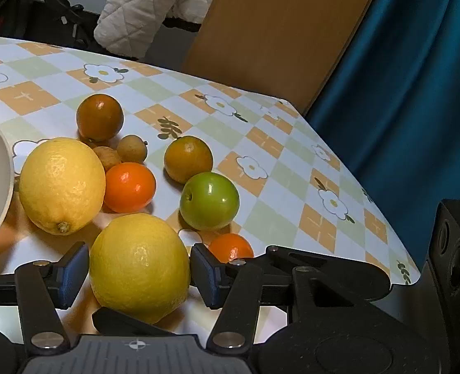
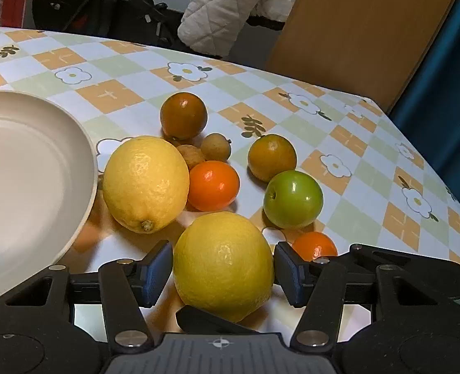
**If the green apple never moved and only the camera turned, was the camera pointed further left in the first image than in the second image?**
no

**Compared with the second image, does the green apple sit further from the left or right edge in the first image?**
right

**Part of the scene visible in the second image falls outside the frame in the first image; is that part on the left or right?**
left

